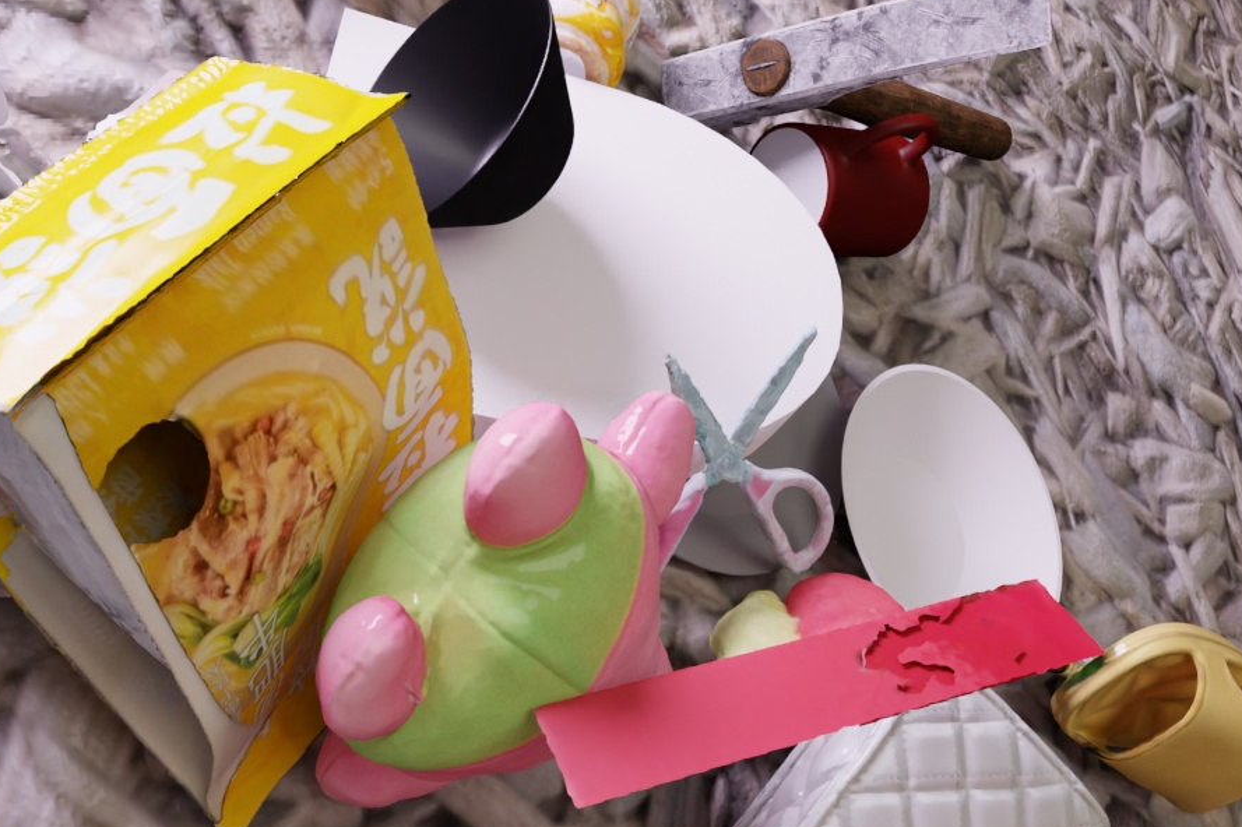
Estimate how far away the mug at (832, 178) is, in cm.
72.2
